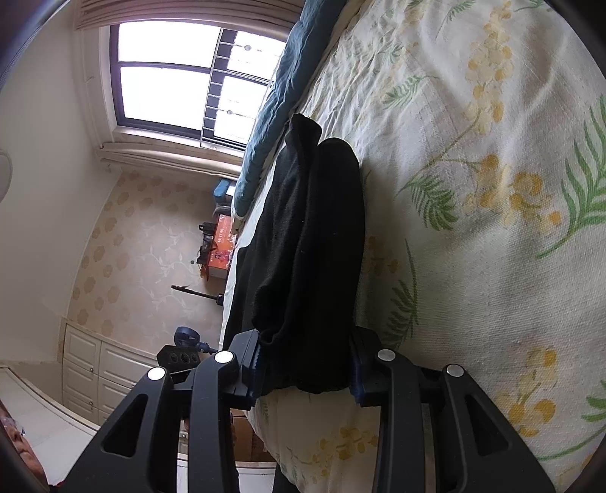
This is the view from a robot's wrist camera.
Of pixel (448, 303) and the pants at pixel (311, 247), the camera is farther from the pants at pixel (311, 247).
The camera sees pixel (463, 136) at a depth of 7.3 cm.
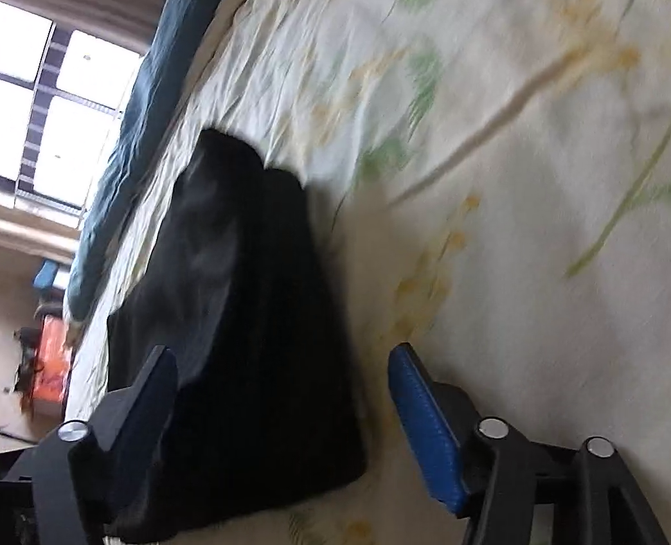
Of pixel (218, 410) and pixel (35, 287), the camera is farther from pixel (35, 287).
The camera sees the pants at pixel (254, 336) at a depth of 13.8 cm.
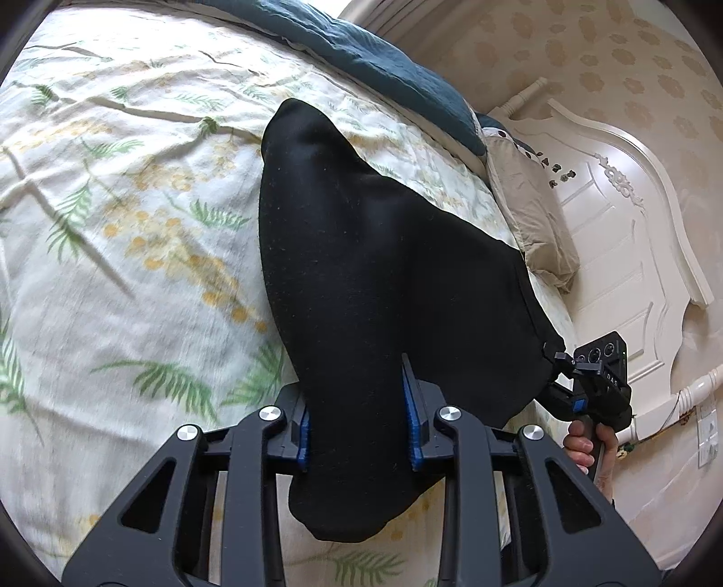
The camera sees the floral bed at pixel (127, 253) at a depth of 9.8 cm.
